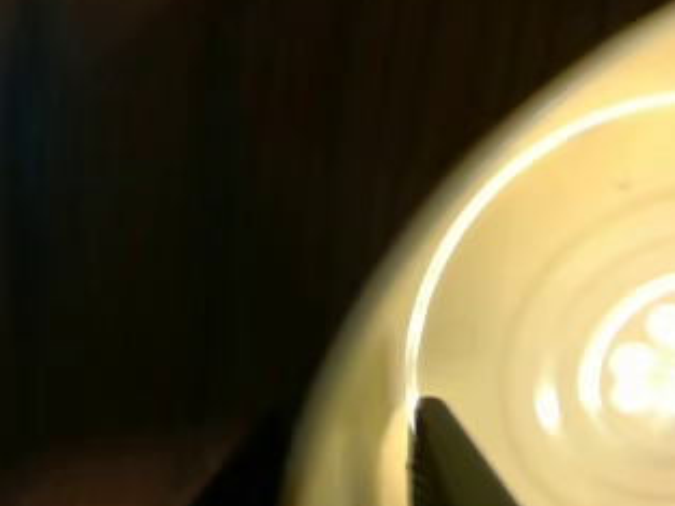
1. Point (574, 24) and point (292, 106): distance, in m?
0.041 meters
2. Camera-to-point (292, 106) range, in m?
0.096 meters
3. Is the gap between the camera and point (464, 201) smaller than 0.2 meters?
yes
4. the camera and point (328, 296) more than 0.3 meters apart?
no
5. Could you work out the distance between point (464, 201) and point (622, 418), in m?
0.046 meters
